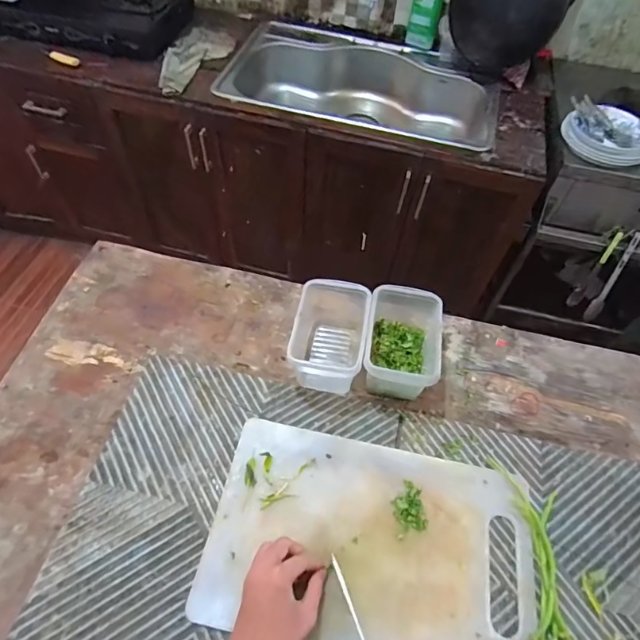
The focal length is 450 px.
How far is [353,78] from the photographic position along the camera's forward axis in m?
1.575

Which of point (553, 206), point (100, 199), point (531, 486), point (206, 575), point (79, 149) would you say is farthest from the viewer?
point (100, 199)

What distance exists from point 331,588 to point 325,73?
1.568m

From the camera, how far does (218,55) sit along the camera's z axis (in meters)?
1.472

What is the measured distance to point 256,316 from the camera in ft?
2.524

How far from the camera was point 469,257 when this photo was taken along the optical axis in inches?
55.00

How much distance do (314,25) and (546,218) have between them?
1.066m

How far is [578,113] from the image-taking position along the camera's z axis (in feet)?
3.977

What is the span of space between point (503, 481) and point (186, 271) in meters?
0.613

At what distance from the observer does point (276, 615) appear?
0.466 meters

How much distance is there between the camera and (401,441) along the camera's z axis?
653 mm

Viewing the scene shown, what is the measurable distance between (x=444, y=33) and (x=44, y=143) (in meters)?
1.420

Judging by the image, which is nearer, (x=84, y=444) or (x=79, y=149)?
(x=84, y=444)

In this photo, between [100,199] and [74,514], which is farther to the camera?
[100,199]

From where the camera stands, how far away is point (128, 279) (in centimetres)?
79.8

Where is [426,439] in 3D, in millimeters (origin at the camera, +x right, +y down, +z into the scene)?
(154, 172, 652)

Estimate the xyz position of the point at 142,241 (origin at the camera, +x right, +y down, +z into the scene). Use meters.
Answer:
(-0.760, -0.335, 1.935)

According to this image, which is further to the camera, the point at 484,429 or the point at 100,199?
the point at 100,199

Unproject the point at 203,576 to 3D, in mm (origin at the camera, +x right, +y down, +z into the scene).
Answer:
(-138, 304, 535)

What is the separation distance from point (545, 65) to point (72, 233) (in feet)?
6.288

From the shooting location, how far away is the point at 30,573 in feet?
1.768

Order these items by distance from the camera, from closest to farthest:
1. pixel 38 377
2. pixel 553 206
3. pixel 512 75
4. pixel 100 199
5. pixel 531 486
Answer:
1. pixel 531 486
2. pixel 38 377
3. pixel 553 206
4. pixel 512 75
5. pixel 100 199

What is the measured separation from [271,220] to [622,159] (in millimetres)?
1034
